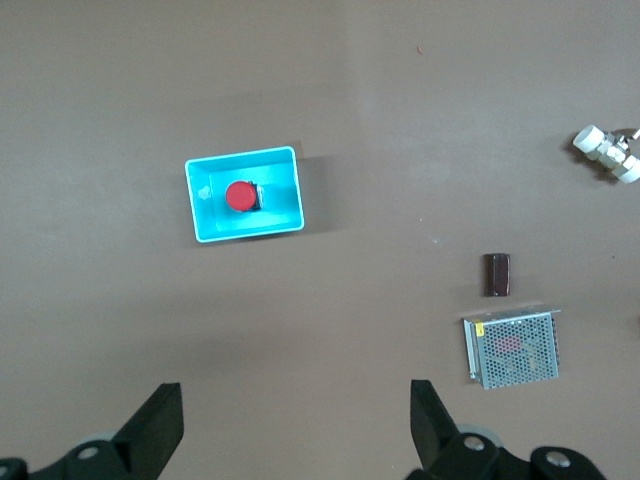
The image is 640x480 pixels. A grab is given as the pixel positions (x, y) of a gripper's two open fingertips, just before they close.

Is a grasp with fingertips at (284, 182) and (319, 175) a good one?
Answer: No

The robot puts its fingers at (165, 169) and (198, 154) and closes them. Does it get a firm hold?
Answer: No

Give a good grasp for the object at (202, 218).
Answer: [[224, 147], [229, 175]]

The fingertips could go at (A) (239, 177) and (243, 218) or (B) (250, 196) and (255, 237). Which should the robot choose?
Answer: A

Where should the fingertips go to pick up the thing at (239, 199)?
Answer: [[241, 218], [248, 175]]

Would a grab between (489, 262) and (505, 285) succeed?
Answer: No

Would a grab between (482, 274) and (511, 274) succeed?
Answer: Yes

